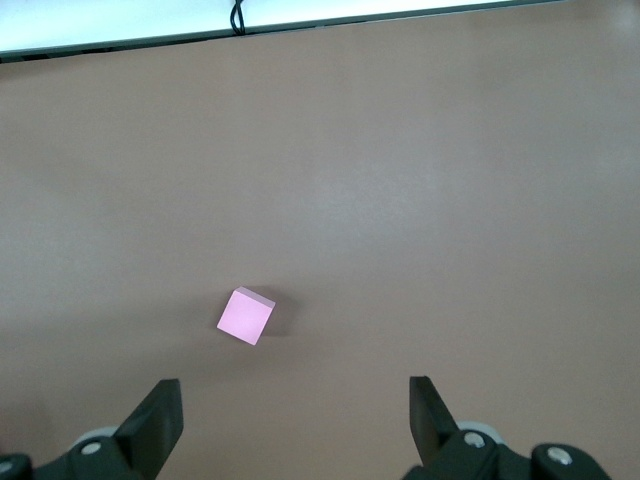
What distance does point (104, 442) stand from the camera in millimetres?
106

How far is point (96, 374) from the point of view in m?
0.61

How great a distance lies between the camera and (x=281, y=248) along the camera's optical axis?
62.2 cm

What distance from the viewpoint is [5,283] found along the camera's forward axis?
60.7 cm

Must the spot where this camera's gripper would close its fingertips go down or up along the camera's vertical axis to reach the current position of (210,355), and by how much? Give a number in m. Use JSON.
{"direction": "down", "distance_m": 0.123}

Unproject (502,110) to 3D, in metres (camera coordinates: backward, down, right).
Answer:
(-0.632, -0.216, 0.296)

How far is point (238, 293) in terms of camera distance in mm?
562

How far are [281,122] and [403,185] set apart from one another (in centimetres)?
22.1

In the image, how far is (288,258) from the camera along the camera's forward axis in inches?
24.49

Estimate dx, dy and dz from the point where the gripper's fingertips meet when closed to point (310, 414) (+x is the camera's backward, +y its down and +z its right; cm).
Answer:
(-46.1, 22.1, -0.9)

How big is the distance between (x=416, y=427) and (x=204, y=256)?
1.737 feet

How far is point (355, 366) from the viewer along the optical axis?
0.63 metres

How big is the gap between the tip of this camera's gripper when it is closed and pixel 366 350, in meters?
0.48

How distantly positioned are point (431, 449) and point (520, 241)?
595 millimetres

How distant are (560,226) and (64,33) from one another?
33.92 inches

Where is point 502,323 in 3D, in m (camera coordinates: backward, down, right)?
(-0.633, 0.135, 0.296)

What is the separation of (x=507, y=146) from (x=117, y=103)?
63.5 centimetres

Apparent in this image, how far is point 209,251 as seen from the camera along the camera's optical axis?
0.62 metres

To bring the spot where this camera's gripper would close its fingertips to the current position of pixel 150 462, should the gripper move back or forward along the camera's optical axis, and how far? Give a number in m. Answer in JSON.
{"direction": "back", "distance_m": 0.043}

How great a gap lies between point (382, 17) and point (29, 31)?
56.5cm

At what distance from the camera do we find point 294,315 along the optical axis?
0.62 m

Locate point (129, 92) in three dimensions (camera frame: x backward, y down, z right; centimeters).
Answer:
(-61.4, -23.9, -30.9)
